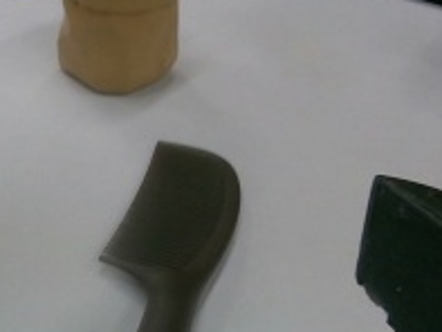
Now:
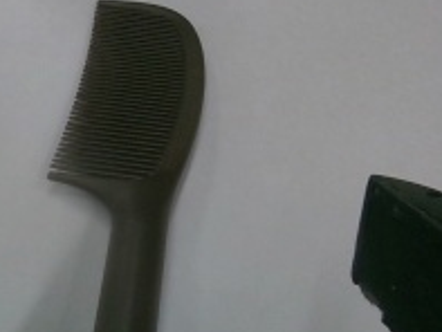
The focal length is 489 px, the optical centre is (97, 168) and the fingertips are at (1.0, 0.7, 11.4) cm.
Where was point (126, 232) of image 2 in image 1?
[158, 306]
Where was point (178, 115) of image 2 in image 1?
[213, 228]
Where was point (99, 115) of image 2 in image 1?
[147, 220]
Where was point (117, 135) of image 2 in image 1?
[160, 236]
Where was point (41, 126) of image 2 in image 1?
[98, 224]
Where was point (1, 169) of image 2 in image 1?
[59, 250]
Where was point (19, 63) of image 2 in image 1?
[87, 176]
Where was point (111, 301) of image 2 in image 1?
out of view
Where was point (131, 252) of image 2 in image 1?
[160, 321]
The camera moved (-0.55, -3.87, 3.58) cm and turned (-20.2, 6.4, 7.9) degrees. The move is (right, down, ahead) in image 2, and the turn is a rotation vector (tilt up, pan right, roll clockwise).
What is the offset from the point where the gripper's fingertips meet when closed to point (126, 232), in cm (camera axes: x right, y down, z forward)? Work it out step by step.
In image 1: (158, 306)
Lens distortion: small
With the camera's turn undone = (158, 306) rotated by (20.2, -6.4, -7.9) degrees = (108, 124)
Parallax in y = 124 - 232 = -108 px
Pixels from centre = 124 - 168 = -44 px
Depth = (focal length * move down - pixels from centre * move ahead) / parallax = (489 * (-3.87) - (-44) * 3.58) / (-108) = (-1892.43 - (-157.52)) / (-108) = -1734.91 / (-108) = 16.1 cm
Right of the camera = (x - centre x) * depth / focal length = (126 - 97) * 16.1 / 489 = 1.0 cm
Down from the camera = (y - centre y) * depth / focal length = (232 - 168) * 16.1 / 489 = 2.1 cm
From the fingertips = (right, down, depth) - fingertips = (1.0, 2.1, 16.1) - (1.0, 0.7, 11.4) = (0.0, 1.4, 4.7) cm
Between the fingers? no
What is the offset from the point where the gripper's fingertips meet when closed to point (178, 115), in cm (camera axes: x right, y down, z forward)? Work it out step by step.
In image 1: (213, 228)
Lens distortion: small
With the camera's turn undone = (213, 228) rotated by (20.2, -6.4, -7.9) degrees = (153, 41)
Parallax in y = 41 - 115 = -74 px
Pixels from centre = 41 - 168 = -127 px
Depth = (focal length * move down - pixels from centre * move ahead) / parallax = (489 * (-3.87) - (-127) * 3.58) / (-74) = (-1892.43 - (-454.66)) / (-74) = -1437.77 / (-74) = 19.4 cm
Right of the camera = (x - centre x) * depth / focal length = (178 - 97) * 19.4 / 489 = 3.2 cm
Down from the camera = (y - centre y) * depth / focal length = (115 - 168) * 19.4 / 489 = -2.1 cm
From the fingertips = (right, down, depth) - fingertips = (3.2, -2.1, 19.4) - (1.0, 0.7, 11.4) = (2.2, -2.8, 8.0) cm
Between the fingers? no
